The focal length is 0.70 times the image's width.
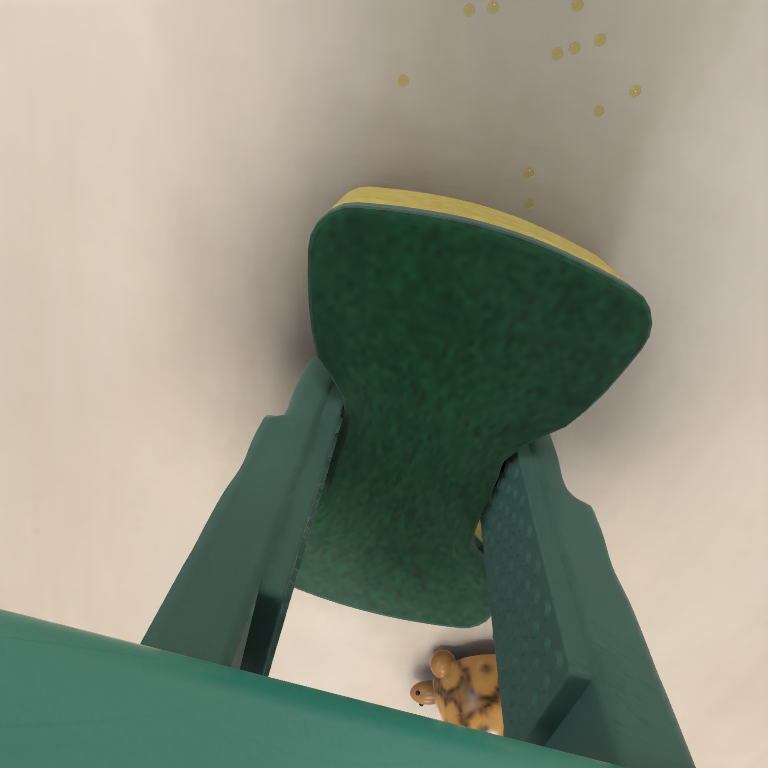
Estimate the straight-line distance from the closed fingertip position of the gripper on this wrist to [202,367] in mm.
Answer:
59

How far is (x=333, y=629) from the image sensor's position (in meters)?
0.190

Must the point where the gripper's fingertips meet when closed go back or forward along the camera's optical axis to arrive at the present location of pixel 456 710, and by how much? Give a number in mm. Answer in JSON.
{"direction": "forward", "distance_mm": 27}

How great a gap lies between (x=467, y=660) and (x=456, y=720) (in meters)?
0.018

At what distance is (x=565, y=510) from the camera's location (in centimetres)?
9.8

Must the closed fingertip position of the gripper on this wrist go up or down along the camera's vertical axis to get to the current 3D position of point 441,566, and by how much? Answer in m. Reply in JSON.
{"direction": "down", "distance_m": 0.039}

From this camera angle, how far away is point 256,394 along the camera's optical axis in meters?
0.149

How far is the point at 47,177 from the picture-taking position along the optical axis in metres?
0.126

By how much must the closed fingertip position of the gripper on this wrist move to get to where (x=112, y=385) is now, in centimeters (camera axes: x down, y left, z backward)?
(-0.3, 8.5, -0.5)

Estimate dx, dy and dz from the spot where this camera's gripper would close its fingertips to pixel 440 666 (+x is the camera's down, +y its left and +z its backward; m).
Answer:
(0.092, -0.010, -0.037)

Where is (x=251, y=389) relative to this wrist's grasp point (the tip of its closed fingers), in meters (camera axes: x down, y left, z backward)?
(-0.002, 0.046, -0.002)

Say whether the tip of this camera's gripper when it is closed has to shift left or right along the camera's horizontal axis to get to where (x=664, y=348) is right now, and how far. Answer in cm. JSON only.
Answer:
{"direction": "right", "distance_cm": 6.0}

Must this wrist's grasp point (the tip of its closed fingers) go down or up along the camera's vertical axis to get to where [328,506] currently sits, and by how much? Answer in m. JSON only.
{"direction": "down", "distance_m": 0.024}

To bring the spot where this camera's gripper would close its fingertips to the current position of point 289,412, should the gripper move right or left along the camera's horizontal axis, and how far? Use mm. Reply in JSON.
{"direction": "left", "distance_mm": 27}

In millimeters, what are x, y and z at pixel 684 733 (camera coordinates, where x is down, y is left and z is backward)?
(129, -111, -201)

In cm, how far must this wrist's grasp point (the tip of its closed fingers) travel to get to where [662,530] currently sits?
8.3

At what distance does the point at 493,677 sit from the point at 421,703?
0.031 meters

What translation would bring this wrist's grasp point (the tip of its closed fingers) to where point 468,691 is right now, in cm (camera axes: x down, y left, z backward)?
(9.5, -1.8, -2.8)

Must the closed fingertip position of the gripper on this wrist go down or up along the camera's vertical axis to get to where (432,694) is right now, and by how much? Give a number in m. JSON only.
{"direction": "down", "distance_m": 0.103}

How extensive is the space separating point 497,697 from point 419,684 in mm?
31
